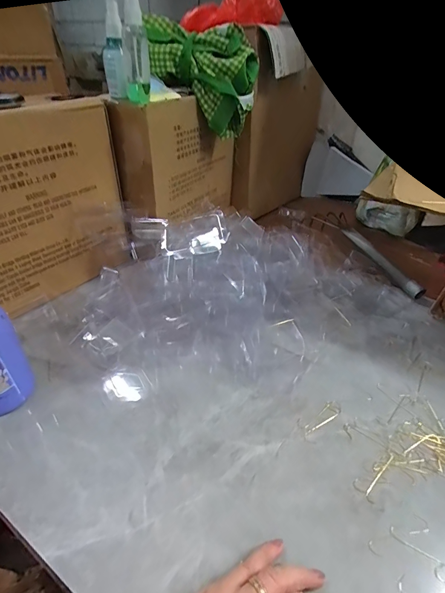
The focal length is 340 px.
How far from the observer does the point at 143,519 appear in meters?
0.308

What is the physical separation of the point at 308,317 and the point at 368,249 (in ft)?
0.877

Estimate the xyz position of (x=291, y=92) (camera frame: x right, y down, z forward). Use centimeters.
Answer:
(16.0, -47.3, 79.0)

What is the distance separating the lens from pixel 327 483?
13.36 inches

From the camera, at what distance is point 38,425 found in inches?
15.25

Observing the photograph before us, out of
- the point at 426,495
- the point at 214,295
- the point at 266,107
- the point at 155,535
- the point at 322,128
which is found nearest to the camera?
the point at 155,535

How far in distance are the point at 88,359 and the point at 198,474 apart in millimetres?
209

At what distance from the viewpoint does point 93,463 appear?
349mm

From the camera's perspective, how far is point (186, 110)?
0.574m

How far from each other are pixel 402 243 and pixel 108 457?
0.753 m

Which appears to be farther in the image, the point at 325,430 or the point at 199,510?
the point at 325,430

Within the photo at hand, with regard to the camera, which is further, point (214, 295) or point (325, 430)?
point (214, 295)

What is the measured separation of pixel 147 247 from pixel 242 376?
291 millimetres

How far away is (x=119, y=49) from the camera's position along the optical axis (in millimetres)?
501

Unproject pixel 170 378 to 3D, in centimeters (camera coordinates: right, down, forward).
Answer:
(-6.7, 10.6, 44.1)

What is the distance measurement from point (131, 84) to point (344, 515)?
0.609 metres

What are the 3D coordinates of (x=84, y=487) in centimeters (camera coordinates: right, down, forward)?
(-13.4, 18.5, 33.0)

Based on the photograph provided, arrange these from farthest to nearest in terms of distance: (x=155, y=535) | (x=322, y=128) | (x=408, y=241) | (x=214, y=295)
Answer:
(x=322, y=128)
(x=408, y=241)
(x=214, y=295)
(x=155, y=535)

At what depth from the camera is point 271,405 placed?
0.410 metres

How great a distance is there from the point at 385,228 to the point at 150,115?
0.605 meters

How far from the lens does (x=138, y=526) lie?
304 mm

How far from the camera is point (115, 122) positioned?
54.2cm

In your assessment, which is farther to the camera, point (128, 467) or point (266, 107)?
point (266, 107)
